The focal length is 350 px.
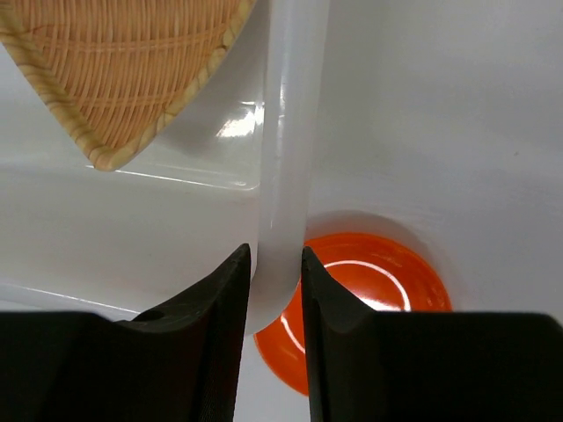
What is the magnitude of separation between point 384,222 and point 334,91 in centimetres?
9.9

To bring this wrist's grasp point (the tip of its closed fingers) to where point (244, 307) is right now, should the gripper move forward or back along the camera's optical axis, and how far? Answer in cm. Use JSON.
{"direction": "back", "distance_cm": 2.6}

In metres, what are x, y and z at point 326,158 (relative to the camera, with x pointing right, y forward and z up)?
(0.027, 0.245, 0.035)

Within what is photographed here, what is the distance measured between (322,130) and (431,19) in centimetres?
9.5

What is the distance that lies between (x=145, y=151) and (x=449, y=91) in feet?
0.72

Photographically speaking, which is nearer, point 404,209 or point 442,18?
point 442,18

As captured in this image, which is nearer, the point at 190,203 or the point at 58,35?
the point at 58,35

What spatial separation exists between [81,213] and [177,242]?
85mm

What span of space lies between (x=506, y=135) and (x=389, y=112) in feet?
0.26

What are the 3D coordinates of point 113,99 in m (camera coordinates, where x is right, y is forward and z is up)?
(-0.109, 0.211, 0.067)

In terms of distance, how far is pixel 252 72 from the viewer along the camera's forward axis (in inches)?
9.24

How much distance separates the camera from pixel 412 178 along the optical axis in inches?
9.53

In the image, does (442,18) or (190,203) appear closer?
(442,18)

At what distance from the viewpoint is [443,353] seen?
0.03m

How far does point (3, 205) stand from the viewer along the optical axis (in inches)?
11.24

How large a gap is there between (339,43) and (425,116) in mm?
74

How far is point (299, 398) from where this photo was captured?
30.7cm

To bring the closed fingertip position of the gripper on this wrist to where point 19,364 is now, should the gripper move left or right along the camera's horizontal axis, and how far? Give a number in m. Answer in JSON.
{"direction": "left", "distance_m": 0.019}

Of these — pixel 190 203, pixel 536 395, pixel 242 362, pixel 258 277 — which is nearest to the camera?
pixel 536 395

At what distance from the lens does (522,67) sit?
8.45 inches

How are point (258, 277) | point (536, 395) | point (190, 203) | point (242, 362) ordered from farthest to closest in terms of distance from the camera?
point (242, 362) → point (190, 203) → point (258, 277) → point (536, 395)

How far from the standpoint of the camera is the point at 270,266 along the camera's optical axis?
145mm

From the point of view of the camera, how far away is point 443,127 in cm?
23.0

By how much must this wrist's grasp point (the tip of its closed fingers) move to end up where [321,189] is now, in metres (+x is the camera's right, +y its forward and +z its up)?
(0.029, 0.103, 0.033)

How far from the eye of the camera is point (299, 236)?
145 mm

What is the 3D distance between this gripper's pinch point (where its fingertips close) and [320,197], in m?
0.11

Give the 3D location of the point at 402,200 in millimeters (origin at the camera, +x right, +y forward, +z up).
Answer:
(81, 247, 6)
